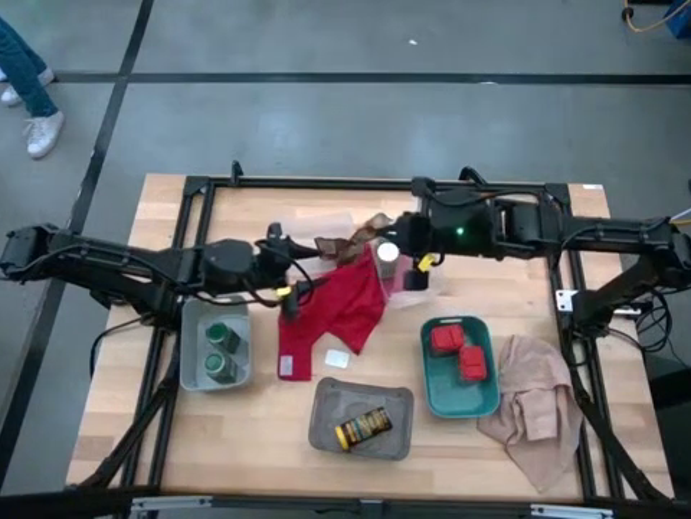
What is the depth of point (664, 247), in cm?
62.6
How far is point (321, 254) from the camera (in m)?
0.879
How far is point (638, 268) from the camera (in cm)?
76.0
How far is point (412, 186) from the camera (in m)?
0.722
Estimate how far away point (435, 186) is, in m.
0.738
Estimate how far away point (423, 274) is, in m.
0.732
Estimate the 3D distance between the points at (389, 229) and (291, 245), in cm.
19.0
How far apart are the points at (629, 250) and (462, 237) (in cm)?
24.2
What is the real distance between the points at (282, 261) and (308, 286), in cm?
8.9
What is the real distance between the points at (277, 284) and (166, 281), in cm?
18.2
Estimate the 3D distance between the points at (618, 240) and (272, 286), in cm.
55.1
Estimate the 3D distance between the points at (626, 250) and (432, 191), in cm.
29.2
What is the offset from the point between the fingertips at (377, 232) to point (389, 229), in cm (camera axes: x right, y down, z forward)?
1.9, -0.3, -2.5
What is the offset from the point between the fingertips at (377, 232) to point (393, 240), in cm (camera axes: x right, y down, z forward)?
2.5, 1.4, -3.3
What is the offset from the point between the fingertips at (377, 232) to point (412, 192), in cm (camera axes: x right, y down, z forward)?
5.2, -5.9, -7.2
